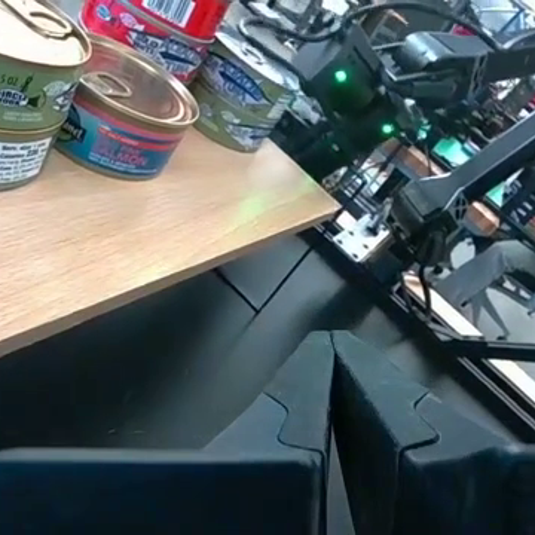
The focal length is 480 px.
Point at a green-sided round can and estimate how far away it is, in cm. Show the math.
Pixel: (229, 125)
Opposite edges: (214, 139), (233, 104)
Apparent size = sqrt((233 - 214)^2 + (139 - 104)^2) = 40 px
True size ≈ 3.1 cm
Depth = focal length * true size / apparent size = 480 * 3.1 / 40 = 37.2 cm
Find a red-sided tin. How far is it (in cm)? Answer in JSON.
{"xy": [176, 49], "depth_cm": 32.1}
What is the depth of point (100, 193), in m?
0.256
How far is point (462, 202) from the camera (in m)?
0.617
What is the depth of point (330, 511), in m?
0.383
